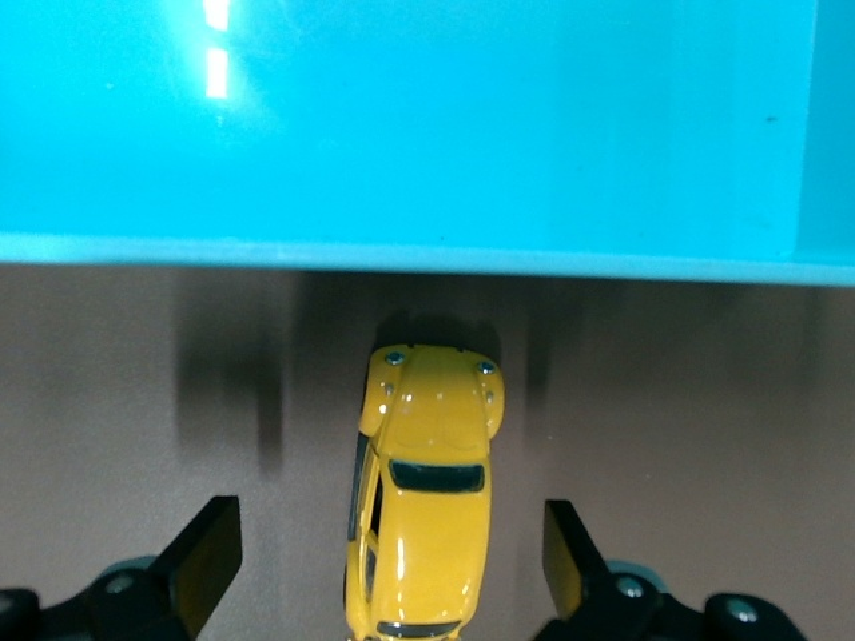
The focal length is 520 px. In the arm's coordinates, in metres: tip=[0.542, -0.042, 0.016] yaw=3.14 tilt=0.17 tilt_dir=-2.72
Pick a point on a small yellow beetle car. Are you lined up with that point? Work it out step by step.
Small yellow beetle car: at (421, 501)
Going straight down, the gripper lands at: (396, 510)
Offset right in the image ≈ 0.007 m
Offset up in the image ≈ 0.004 m
Image right, in the arm's axes = (cos(yaw), sin(yaw)) = (cos(3.14), sin(3.14)) = (-1.000, 0.002)
Image up, in the arm's axes = (-sin(yaw), cos(yaw)) = (-0.002, -1.000)
Move = offset right · image right + offset up · image up = 0.007 · (-1.000, 0.002) + 0.004 · (-0.002, -1.000) = (-0.007, -0.004) m
Goal = tip + move = (0.542, -0.042) + (-0.007, -0.004) = (0.535, -0.046) m
Distance to move = √((-0.007)² + (-0.004)²) = 0.008 m
Lined up (within 0.02 m)? 0.008 < 0.02, so yes
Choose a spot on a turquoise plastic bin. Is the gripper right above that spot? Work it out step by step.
Turquoise plastic bin: at (402, 134)
Going straight down, the gripper lands at: (396, 510)
Offset right in the image ≈ 0.006 m
Offset up in the image ≈ 0.125 m
Image right, in the arm's axes = (cos(yaw), sin(yaw)) = (cos(3.14), sin(3.14)) = (-1.000, 0.002)
Image up, in the arm's axes = (-sin(yaw), cos(yaw)) = (-0.002, -1.000)
Move = offset right · image right + offset up · image up = 0.006 · (-1.000, 0.002) + 0.125 · (-0.002, -1.000) = (-0.006, -0.125) m
Goal = tip + move = (0.542, -0.042) + (-0.006, -0.125) = (0.536, -0.167) m
Distance to move = √((-0.006)² + (-0.125)²) = 0.125 m
Lined up (within 0.02 m)? 0.125 ≥ 0.02, so no
